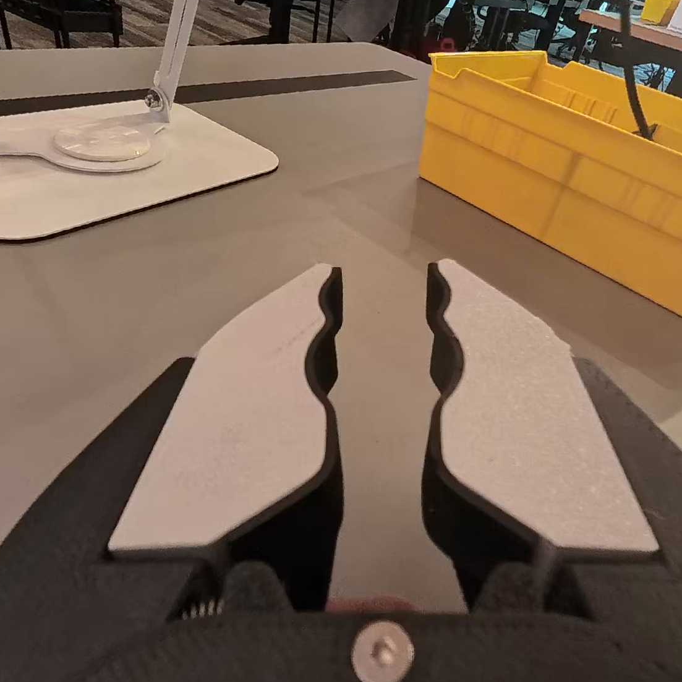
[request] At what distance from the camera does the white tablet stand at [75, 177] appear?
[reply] About 34.5 cm.
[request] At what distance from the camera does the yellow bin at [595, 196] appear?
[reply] About 33.1 cm.
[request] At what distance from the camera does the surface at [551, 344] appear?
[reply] About 9.3 cm.
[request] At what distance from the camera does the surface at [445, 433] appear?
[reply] About 7.8 cm.
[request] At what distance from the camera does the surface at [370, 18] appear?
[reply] About 332.2 cm.
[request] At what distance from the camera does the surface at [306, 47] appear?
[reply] About 75.2 cm.
